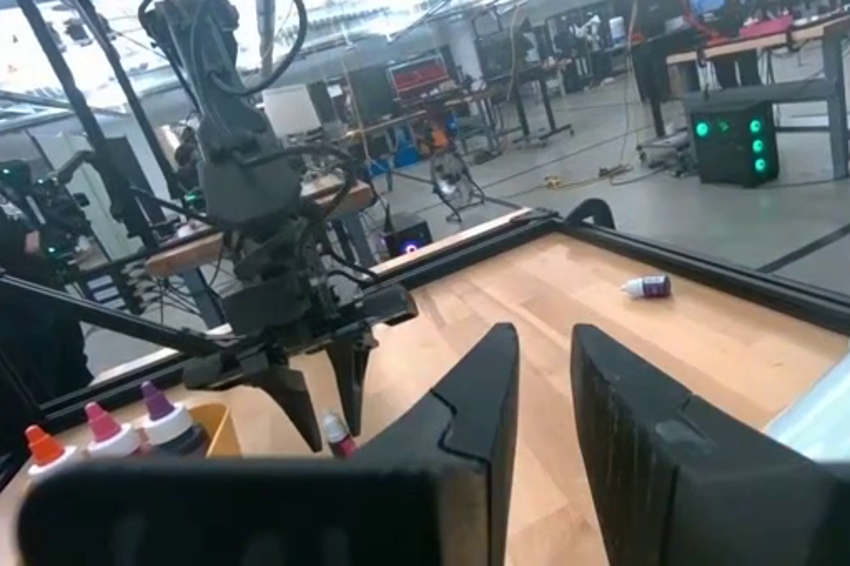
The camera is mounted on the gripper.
### Is the gap between the fingertips and the cap located at (45, 448) smaller than 50 centimetres? (Y/N)
Y

